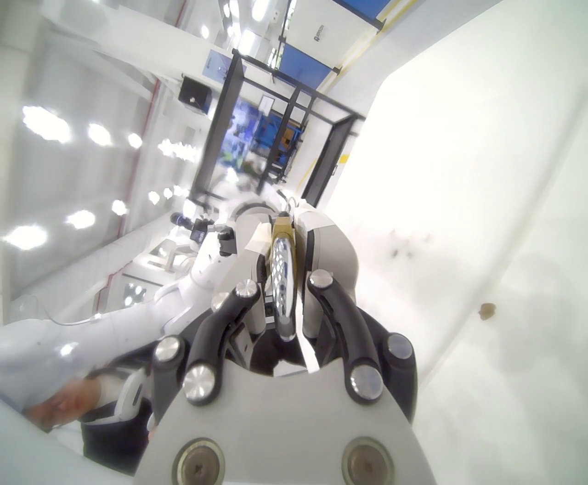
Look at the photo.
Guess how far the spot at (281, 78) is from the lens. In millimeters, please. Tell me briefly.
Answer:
Along the camera's viewing axis, the spot at (281, 78) is 1137 millimeters out.
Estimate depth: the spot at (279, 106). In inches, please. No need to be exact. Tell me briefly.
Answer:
In camera coordinates, the spot at (279, 106) has a depth of 167 inches.
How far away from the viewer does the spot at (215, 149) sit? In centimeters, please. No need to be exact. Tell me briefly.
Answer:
The camera sees the spot at (215, 149) at a depth of 124 centimeters.
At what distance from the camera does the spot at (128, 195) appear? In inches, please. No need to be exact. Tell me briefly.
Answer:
The camera sees the spot at (128, 195) at a depth of 206 inches.
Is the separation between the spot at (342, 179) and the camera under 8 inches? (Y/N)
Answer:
N.
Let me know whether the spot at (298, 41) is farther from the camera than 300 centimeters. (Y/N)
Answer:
Y.
